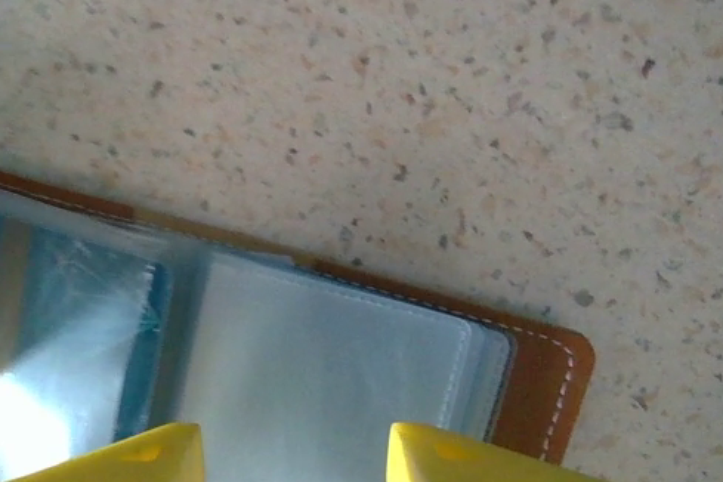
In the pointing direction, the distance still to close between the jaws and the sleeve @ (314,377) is 0.032 meters.
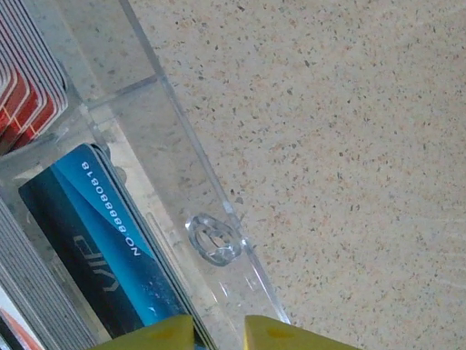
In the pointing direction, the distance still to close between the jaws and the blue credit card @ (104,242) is 0.009 meters.
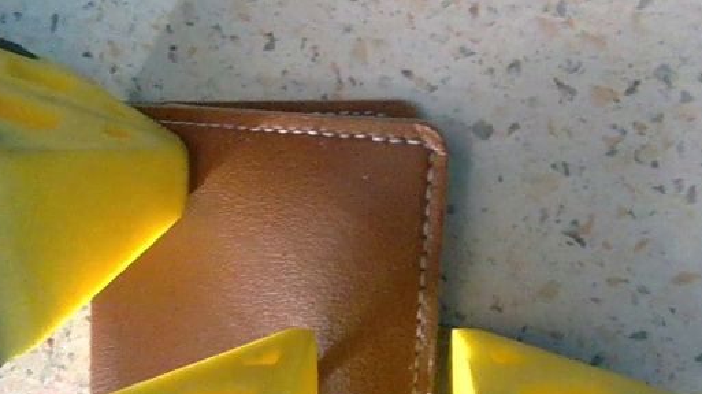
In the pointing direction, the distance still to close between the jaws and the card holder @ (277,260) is 0.013 meters.
